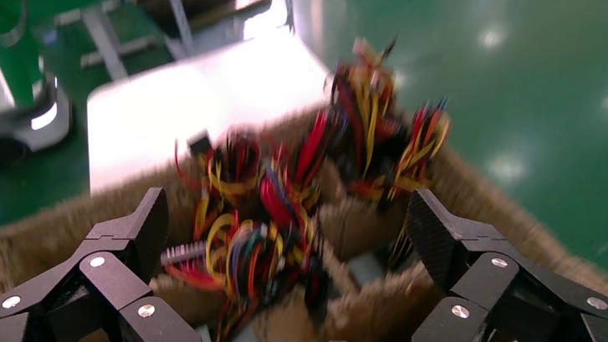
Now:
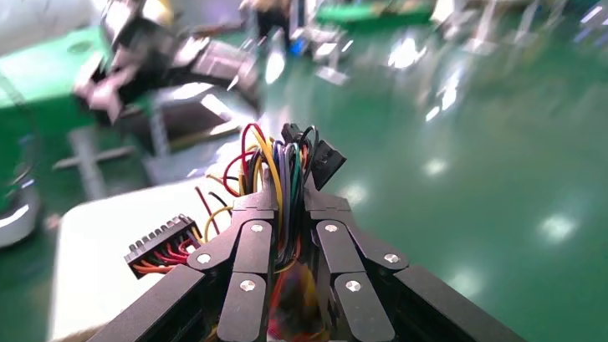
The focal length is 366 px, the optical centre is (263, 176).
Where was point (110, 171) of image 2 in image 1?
[136, 65]
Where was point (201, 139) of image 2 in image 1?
[225, 14]
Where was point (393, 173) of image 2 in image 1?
[445, 42]
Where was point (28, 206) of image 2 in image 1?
[57, 103]
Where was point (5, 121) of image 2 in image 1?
[10, 5]
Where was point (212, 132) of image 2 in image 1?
[236, 6]
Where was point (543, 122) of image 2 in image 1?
out of view
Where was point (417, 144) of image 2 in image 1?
[476, 5]
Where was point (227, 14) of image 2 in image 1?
out of view
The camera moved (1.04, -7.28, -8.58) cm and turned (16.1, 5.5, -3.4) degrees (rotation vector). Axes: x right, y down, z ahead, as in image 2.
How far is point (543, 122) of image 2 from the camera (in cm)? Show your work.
Same point in image 1: out of view, so can't triangulate
Depth by eye ≈ 291.0 cm
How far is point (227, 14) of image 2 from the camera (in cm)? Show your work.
Same point in image 1: out of view, so can't triangulate
Depth by eye ≈ 466.0 cm
